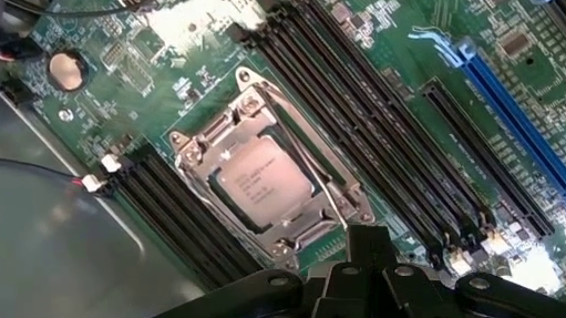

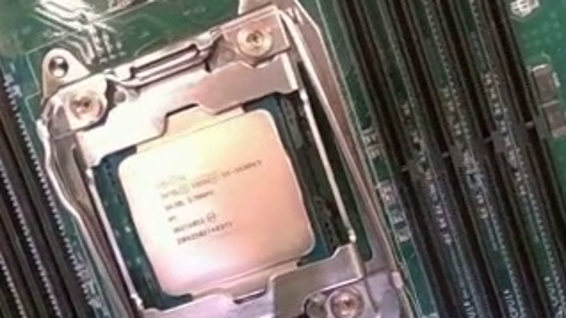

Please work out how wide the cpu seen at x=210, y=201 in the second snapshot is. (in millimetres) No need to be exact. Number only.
43
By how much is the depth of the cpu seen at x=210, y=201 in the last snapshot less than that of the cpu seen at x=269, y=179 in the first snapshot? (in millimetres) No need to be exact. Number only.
48
